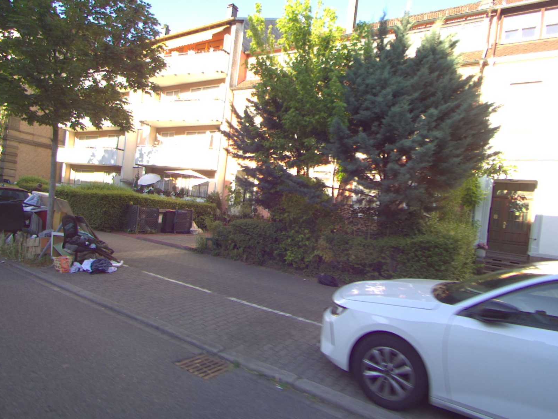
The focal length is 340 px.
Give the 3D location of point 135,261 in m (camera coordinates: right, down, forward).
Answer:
(-3.55, 1.24, 8.48)

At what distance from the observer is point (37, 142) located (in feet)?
105

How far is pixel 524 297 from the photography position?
260cm

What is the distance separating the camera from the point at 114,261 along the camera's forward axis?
739 cm

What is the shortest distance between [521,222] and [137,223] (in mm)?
15349

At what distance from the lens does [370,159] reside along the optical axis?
721cm

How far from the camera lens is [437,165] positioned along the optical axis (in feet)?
24.2

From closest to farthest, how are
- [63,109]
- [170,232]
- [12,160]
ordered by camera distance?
[63,109]
[170,232]
[12,160]

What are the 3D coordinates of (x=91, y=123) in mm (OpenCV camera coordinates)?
(-4023, -1771, 7389)

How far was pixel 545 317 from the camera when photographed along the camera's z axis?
3.71 m

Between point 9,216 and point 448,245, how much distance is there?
9.45 metres

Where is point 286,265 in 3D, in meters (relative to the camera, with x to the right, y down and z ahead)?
(0.21, 1.50, 9.57)

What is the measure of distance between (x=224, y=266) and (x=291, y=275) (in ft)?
6.03

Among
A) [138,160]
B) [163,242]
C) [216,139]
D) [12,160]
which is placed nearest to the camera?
[163,242]

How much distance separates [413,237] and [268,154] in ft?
13.6

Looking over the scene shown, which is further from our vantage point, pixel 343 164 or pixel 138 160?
pixel 138 160

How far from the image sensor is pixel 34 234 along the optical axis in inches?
300

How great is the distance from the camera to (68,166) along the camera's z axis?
96.7 feet

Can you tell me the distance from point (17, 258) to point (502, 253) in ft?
50.8

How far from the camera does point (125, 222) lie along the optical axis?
14430 mm

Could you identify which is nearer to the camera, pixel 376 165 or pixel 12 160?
pixel 376 165

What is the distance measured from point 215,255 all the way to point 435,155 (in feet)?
22.1

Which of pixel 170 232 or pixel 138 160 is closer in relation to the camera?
pixel 170 232
